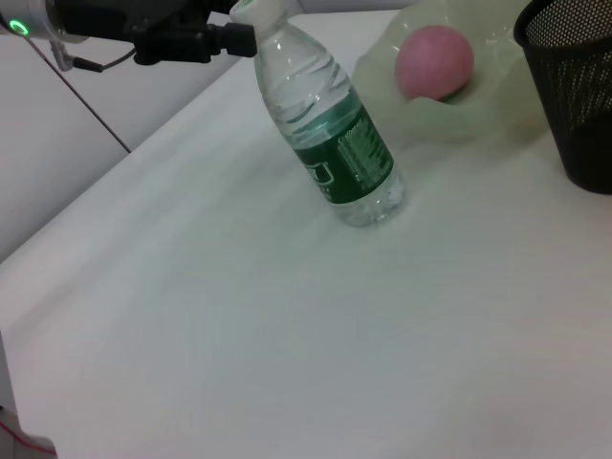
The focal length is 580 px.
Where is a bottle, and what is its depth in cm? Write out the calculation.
Location: (316, 107)
Endpoints: (278, 128), (353, 87)
Size in pixels = √((353 - 278)² + (128 - 87)²) = 85 px
Real size ≈ 5.5 cm
Depth = focal length × real size / size in pixels = 580 × 5.5 / 85 = 37.5 cm
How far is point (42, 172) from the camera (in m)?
0.817
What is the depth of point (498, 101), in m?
0.394
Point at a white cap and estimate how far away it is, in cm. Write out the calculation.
Location: (262, 18)
Endpoints: (230, 17), (281, 17)
Size in pixels = 281 - 230 = 51 px
Real size ≈ 3.2 cm
Depth = focal length × real size / size in pixels = 580 × 3.2 / 51 = 36.4 cm
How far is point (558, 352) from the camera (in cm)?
29.0
